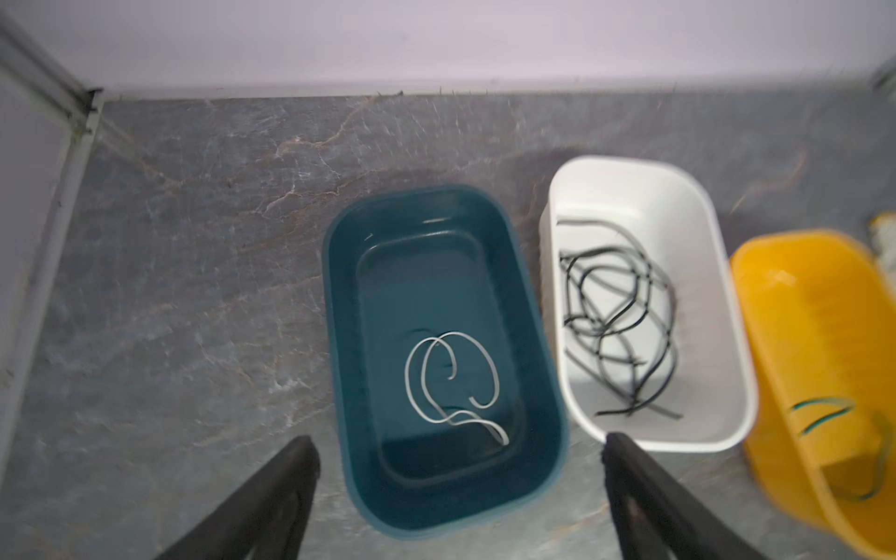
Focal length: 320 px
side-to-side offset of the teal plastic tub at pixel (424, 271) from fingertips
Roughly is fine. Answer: 3cm to the left, roughly.
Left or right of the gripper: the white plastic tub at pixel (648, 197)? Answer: The answer is right.
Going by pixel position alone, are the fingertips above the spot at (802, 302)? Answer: No.
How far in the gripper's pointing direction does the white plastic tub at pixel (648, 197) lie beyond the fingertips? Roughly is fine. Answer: Estimated 28cm.
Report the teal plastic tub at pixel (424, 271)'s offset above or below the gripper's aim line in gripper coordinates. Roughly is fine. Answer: Move 5cm down.
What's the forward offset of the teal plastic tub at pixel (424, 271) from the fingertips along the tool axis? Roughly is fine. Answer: I'd say 23cm.
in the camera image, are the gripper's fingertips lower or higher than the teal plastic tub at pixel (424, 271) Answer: In the camera image, the gripper's fingertips appear lower than the teal plastic tub at pixel (424, 271).
